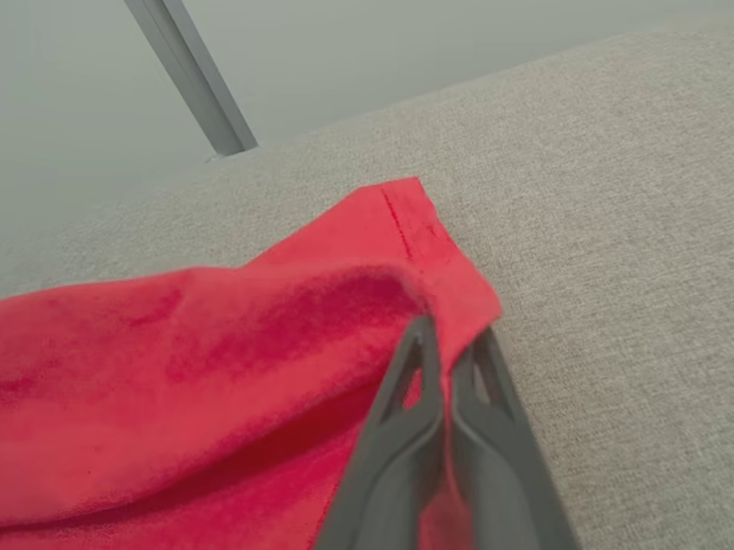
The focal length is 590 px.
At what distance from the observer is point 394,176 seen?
30.6 cm

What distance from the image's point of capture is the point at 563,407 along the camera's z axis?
0.171m

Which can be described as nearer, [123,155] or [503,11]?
[503,11]

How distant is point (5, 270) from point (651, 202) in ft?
1.188

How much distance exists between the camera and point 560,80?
13.51 inches

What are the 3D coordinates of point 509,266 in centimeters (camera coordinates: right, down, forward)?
(5.6, -0.3, 22.5)

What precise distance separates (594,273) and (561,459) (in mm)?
77

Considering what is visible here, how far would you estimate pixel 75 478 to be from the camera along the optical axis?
0.592 ft

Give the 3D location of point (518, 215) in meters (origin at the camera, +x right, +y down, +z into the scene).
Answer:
(0.066, -0.026, 0.247)

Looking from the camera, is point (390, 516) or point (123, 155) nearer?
point (390, 516)

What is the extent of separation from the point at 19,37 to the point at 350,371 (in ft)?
2.251

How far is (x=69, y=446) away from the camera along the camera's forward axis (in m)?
0.191

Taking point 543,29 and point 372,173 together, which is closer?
point 372,173

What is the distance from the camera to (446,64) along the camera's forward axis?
2.151 feet

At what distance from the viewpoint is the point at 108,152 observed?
754mm

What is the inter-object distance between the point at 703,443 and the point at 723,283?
0.063 metres

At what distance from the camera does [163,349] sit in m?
0.197

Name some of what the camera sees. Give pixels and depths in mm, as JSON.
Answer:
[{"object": "slanted metal post", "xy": [152, 5], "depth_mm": 646}]
